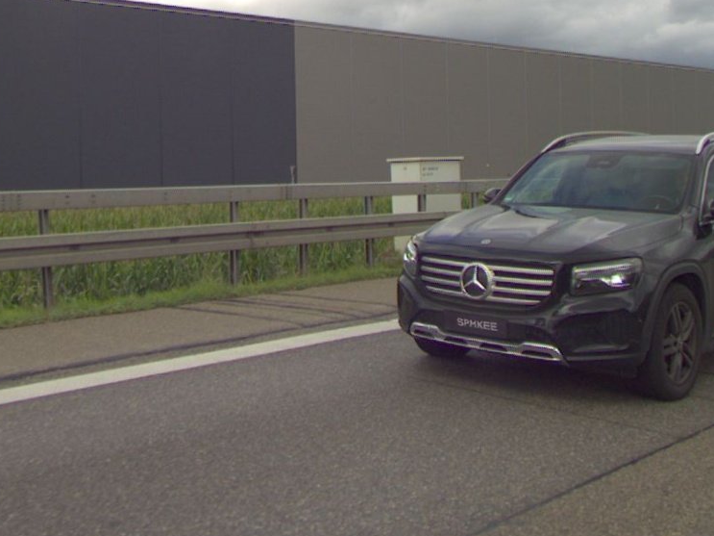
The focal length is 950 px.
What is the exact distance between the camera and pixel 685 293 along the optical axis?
6.56 m

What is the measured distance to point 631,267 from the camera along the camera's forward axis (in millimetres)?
6300

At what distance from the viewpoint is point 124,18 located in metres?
67.1

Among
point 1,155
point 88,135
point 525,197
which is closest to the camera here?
point 525,197

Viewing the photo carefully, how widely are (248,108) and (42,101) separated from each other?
64.4ft

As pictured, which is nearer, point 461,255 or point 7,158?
point 461,255

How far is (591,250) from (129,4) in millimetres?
66045

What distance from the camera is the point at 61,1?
6274 cm

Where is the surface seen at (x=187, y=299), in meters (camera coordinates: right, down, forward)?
(-1.80, 0.33, 10.10)

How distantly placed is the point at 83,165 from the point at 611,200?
2437 inches

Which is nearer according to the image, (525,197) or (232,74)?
(525,197)

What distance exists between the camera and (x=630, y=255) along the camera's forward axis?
6.37 meters

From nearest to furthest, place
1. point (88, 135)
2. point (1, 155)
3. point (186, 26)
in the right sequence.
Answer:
point (1, 155), point (88, 135), point (186, 26)

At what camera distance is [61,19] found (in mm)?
62952

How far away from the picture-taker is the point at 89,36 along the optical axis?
2554 inches

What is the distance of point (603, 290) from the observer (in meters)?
6.34

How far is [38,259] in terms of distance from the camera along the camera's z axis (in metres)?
9.04

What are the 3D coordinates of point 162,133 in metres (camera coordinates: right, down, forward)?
(-14.62, -9.66, 70.61)

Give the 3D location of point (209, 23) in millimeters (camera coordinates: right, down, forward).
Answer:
(-11550, -18562, 73640)

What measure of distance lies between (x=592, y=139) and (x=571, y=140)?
0.27 m

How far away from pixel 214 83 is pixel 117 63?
954cm

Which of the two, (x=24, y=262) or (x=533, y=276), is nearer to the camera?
(x=533, y=276)

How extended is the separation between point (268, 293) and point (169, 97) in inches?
2477
